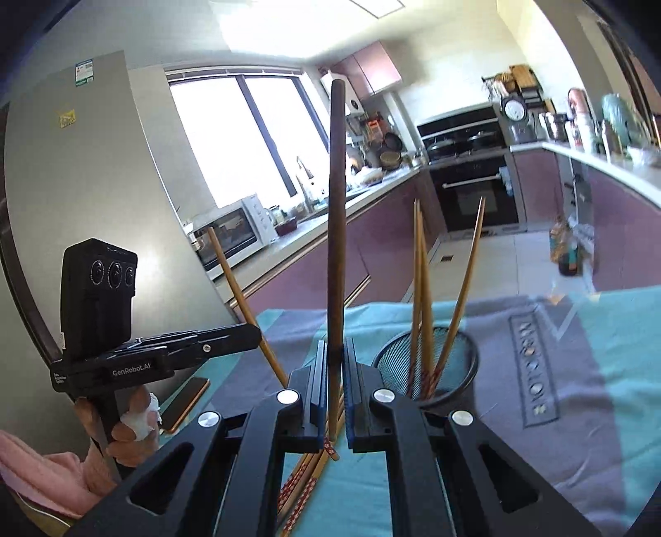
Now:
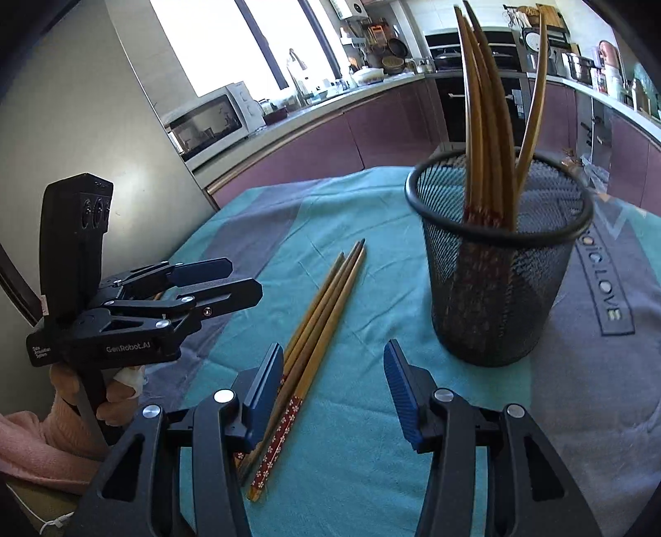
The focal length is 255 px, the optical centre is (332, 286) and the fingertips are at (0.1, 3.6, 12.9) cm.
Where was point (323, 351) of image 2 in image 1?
[330, 450]
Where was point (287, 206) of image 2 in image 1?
[302, 338]
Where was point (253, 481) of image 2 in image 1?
[285, 526]
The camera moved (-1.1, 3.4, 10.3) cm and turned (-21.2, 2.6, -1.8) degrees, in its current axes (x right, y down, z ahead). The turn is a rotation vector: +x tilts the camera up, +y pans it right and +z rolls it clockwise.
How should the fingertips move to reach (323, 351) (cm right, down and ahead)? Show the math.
Same point in image 1: (330, 450)
Lens distortion: too large to triangulate
Depth by eye: about 16.3 cm
Right of the camera = (x - centre x) * depth / focal length = (323 - 332) * 16.3 / 255 = -0.6 cm
Down from the camera = (y - centre y) * depth / focal length = (351 - 286) * 16.3 / 255 = 4.2 cm
From the fingertips = (right, down, depth) - fingertips = (-0.6, 4.2, 16.3) - (0.1, 3.6, 12.9) = (-0.7, 0.6, 3.4) cm
Between the fingers? no
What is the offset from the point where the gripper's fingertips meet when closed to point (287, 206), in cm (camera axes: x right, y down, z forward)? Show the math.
Same point in image 1: (302, 338)
Lens distortion: too large to triangulate
Depth by eye: about 33.3 cm
Right of the camera: about -6.2 cm
Down from the camera: about -11.0 cm
From the fingertips = (right, down, depth) - fingertips = (-6.2, -11.0, 33.3) - (0.1, 3.6, 12.9) = (-6.3, -14.6, 20.4) cm
Between the fingers? no
